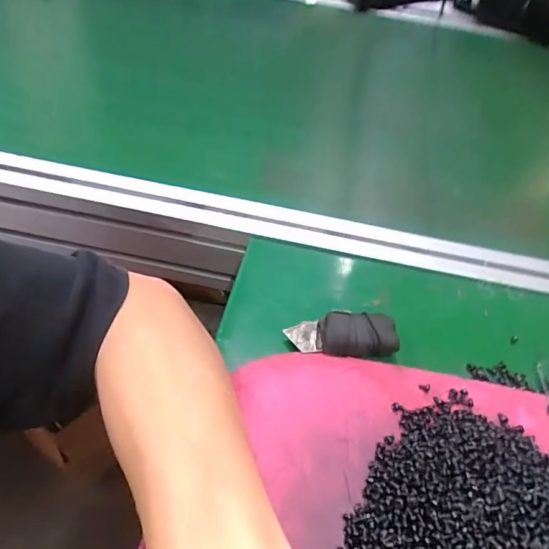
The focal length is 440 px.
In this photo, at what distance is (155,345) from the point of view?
23.8 cm

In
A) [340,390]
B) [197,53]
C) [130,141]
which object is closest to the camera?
[340,390]

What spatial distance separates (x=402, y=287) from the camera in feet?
1.11

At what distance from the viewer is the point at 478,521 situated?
20.1 cm

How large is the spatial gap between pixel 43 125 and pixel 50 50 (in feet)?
0.87

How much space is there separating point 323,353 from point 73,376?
0.15 metres

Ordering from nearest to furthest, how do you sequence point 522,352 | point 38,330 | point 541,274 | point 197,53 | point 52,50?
point 38,330 < point 522,352 < point 541,274 < point 197,53 < point 52,50

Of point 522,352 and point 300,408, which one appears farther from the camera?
point 522,352

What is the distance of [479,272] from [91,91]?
3.322ft

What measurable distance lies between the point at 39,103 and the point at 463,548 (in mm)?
1298

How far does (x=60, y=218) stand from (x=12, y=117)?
3.382 ft

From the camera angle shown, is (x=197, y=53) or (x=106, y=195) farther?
(x=197, y=53)

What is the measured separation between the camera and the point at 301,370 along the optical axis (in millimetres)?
269

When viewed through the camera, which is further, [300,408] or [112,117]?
[112,117]

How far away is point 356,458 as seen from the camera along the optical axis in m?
0.23

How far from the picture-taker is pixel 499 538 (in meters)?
0.20

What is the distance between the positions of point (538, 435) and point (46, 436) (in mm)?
763

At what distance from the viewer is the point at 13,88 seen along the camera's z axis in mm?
1126

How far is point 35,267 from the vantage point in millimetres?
244

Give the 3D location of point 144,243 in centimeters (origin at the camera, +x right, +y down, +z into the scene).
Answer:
(-11.9, -2.9, 40.1)

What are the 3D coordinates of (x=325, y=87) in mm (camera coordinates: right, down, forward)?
(90, -327, 765)

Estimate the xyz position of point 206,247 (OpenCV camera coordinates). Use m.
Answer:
(-0.060, -0.024, 0.385)

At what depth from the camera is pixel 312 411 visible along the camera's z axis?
9.84 inches
